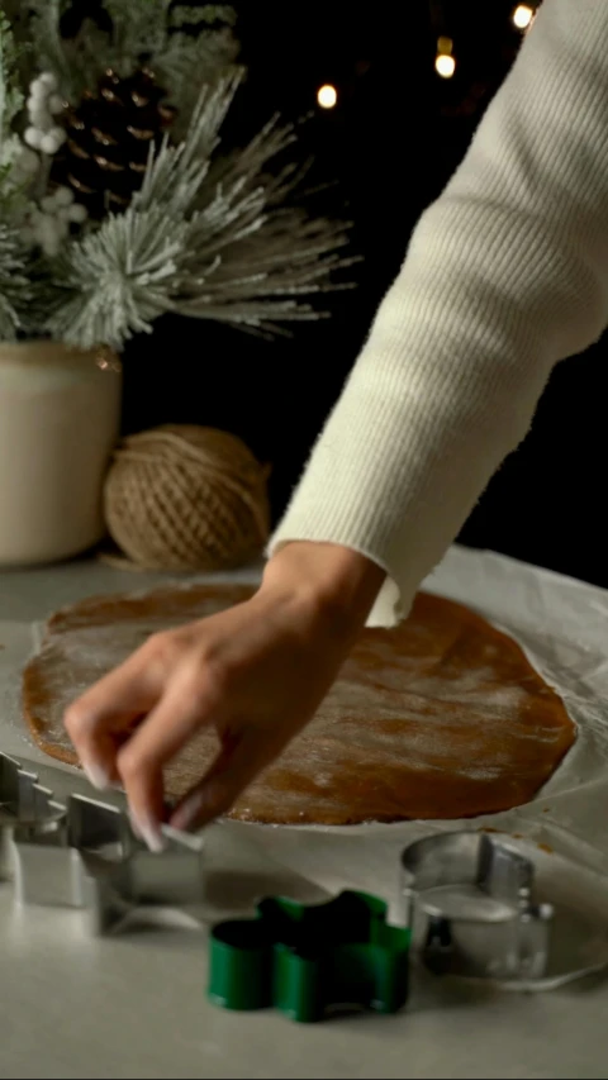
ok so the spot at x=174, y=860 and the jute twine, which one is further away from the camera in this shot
The farther one is the jute twine.
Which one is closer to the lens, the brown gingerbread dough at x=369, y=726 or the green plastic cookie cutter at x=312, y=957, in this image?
Looks like the green plastic cookie cutter.
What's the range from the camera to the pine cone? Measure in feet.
Depth: 4.3 ft.
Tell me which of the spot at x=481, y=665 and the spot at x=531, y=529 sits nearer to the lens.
It's the spot at x=481, y=665.
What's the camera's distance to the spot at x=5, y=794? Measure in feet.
Estimated at 3.4 ft.
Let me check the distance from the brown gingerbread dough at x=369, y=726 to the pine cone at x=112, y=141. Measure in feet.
1.4 ft
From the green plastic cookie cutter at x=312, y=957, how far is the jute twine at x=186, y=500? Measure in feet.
I'd say 1.6 ft.
